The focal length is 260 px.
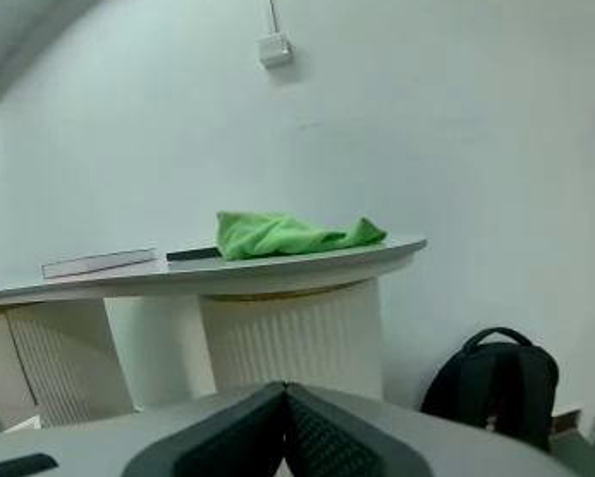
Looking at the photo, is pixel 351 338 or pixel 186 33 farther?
pixel 186 33

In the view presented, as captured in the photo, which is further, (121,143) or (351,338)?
(121,143)

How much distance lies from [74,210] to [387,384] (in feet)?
4.428

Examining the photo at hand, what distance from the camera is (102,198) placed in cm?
85.7

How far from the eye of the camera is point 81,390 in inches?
17.24

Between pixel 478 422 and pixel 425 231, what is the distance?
453mm

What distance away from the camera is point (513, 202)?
57.7 cm

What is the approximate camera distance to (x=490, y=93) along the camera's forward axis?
1.891ft

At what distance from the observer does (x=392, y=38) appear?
2.053 ft

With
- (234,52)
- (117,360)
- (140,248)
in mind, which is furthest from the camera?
(140,248)

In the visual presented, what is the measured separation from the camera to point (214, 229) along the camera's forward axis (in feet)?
2.473

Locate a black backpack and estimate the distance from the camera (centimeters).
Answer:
(492, 384), 40.4 centimeters

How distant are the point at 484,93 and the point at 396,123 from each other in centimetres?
27.0

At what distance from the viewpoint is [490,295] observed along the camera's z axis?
0.595 metres

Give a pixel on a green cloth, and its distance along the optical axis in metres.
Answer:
[291,233], 0.246 metres

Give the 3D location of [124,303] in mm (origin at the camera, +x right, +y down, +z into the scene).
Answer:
(-651, 238, 844)

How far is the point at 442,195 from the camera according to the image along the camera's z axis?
619 millimetres

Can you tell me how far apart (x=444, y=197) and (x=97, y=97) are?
4.336ft

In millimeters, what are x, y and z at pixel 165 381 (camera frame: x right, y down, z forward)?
(-494, 531, 821)
